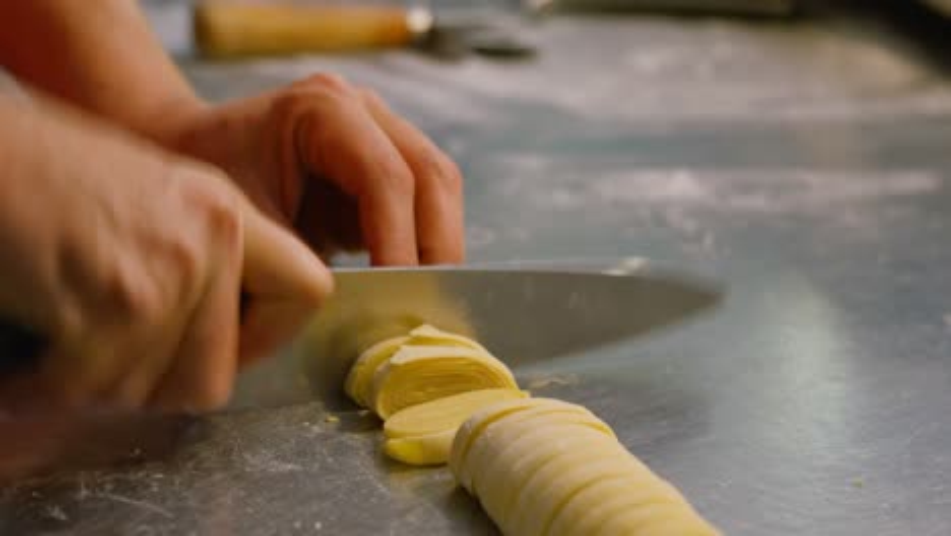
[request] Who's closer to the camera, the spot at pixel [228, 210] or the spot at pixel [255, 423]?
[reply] the spot at pixel [228, 210]
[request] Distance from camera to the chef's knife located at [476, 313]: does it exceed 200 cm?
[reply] nope
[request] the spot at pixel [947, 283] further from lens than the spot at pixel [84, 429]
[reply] yep
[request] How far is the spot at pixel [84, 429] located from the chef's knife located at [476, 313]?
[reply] 15.8 cm
